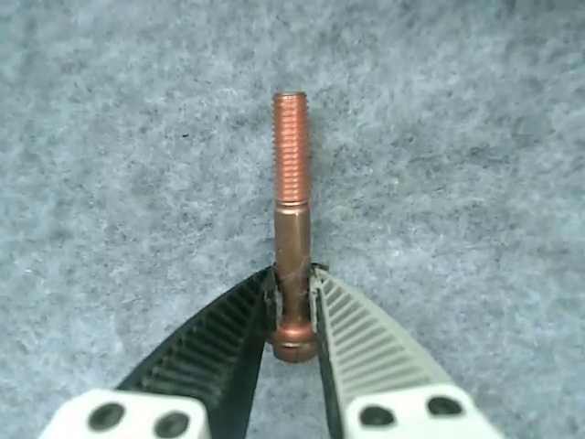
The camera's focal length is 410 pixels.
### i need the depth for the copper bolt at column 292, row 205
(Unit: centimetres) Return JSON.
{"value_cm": 11.0}

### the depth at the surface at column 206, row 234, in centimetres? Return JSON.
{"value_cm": 13.0}

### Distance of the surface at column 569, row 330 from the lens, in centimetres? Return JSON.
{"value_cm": 12.3}

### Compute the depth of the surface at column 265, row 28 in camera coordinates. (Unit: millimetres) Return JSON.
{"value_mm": 112}

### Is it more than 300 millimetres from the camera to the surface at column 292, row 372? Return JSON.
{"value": false}

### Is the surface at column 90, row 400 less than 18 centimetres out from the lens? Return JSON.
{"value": true}

